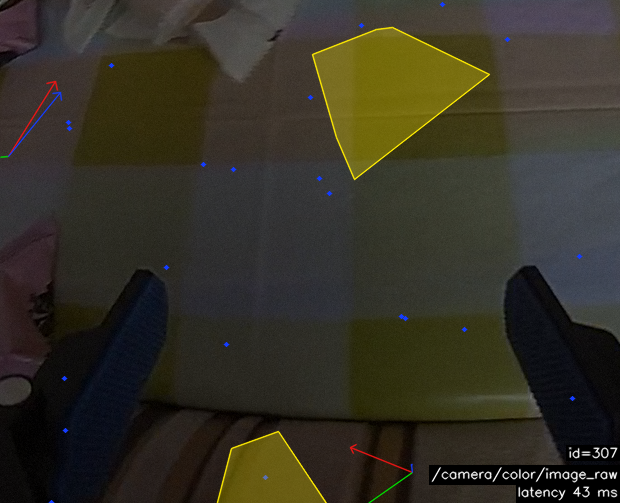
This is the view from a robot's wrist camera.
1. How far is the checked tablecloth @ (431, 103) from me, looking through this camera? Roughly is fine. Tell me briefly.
Roughly 20 cm from the viewpoint.
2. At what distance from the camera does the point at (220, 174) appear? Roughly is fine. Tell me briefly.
The camera is 20 cm from the point at (220, 174).
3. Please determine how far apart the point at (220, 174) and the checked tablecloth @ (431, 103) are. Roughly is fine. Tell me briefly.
~8 cm
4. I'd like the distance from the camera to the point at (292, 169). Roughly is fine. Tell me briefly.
I'd estimate 20 cm.
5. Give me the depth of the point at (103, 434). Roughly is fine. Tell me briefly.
Roughly 8 cm.
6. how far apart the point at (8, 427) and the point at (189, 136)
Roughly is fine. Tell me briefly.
Roughly 15 cm.
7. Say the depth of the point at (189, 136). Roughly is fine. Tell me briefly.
Looks like 21 cm.
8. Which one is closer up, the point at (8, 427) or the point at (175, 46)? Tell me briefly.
the point at (8, 427)
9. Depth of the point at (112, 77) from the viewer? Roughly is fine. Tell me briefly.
I'd say 22 cm.
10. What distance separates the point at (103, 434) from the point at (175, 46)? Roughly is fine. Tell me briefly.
It's about 18 cm.
